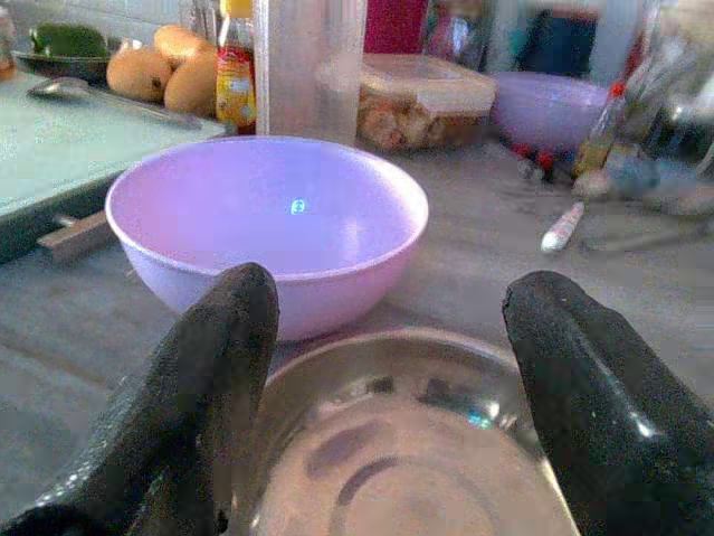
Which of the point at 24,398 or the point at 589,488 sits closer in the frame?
the point at 589,488

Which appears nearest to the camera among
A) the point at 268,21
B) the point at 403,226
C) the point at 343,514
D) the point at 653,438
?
the point at 653,438

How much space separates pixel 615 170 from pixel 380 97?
0.782 feet

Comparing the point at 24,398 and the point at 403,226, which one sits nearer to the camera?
the point at 24,398

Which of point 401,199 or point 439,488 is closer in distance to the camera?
point 439,488

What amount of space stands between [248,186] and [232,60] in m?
0.213

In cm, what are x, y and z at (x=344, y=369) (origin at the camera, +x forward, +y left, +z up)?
(19.1, 0.5, -4.3)

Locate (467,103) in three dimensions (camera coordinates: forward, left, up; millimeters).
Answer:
(422, -103, 154)

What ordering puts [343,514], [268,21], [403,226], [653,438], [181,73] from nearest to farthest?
[653,438]
[343,514]
[403,226]
[268,21]
[181,73]

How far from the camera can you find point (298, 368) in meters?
0.181

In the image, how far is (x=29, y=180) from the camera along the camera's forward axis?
0.287 m

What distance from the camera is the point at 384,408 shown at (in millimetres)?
186

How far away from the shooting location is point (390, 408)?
0.186 metres

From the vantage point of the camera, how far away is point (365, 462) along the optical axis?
168mm

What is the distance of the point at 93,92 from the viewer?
44.6 cm

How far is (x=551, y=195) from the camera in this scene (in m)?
0.398

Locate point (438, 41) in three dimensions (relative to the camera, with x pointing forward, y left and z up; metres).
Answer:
(0.569, -0.103, 0.286)

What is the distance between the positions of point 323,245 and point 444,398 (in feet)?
0.378

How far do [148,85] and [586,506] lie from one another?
0.520m

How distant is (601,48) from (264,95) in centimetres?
42.6

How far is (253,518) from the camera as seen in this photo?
14.7 centimetres

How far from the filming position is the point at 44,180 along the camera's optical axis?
0.289 meters

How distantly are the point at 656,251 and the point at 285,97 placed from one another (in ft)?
0.983
